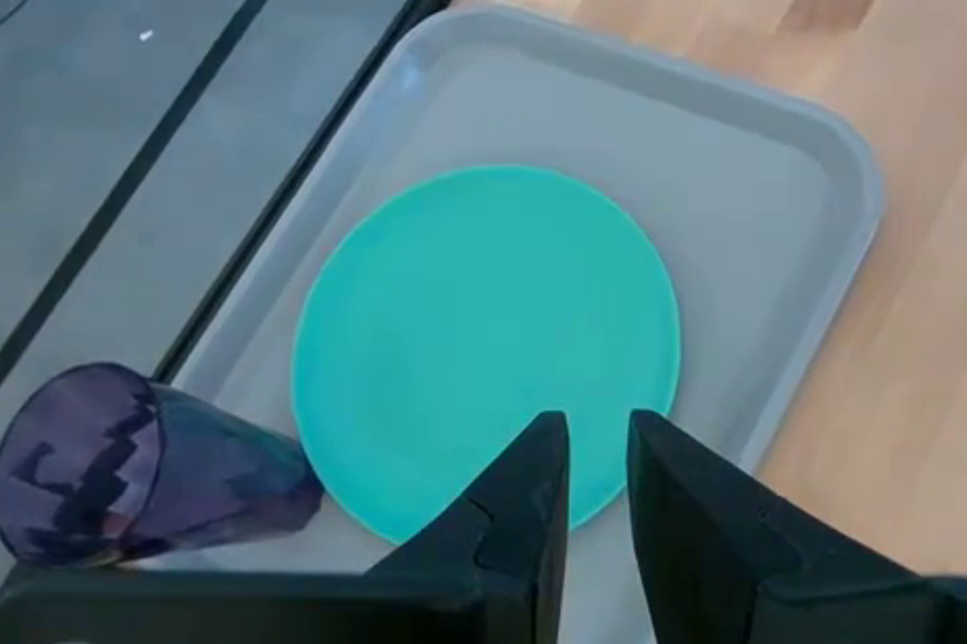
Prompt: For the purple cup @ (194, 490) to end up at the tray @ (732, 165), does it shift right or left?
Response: Right

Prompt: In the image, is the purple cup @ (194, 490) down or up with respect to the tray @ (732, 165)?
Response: Down

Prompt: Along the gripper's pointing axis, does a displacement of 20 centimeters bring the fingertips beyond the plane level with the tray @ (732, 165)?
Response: No

